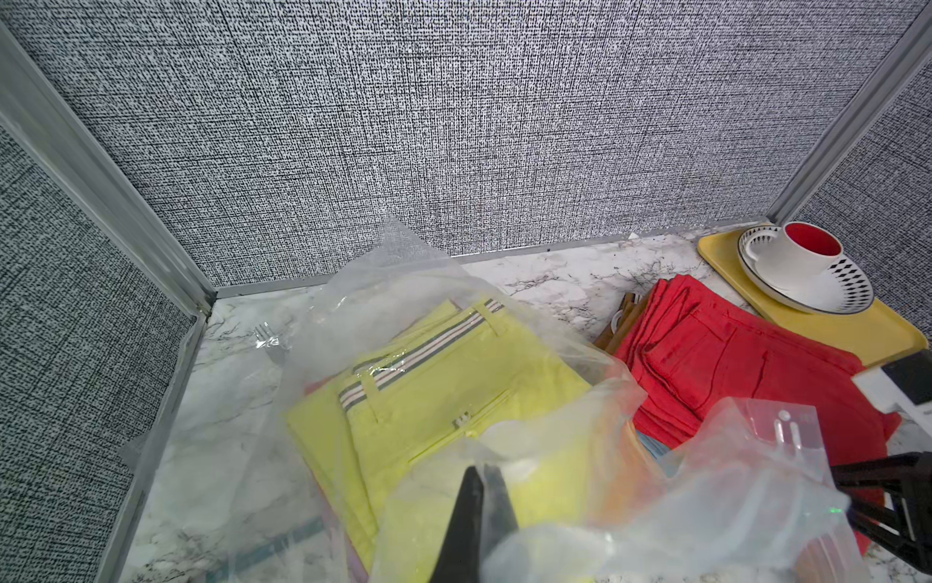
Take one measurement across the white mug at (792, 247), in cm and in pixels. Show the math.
Physical size ≈ 9.1 cm
Edge pixels: (781, 229), (811, 279)
Apparent size = √((811 - 781)² + (279 - 229)²) = 58 px
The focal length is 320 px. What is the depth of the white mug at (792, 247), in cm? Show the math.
Distance = focal length · physical size / apparent size = 320 · 9.1 / 58 = 50.2 cm
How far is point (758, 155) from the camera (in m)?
0.634
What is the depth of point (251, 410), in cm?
41.1
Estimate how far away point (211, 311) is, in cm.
52.8
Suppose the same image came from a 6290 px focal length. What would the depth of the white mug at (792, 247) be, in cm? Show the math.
Distance = focal length · physical size / apparent size = 6290 · 9.1 / 58 = 986.9 cm
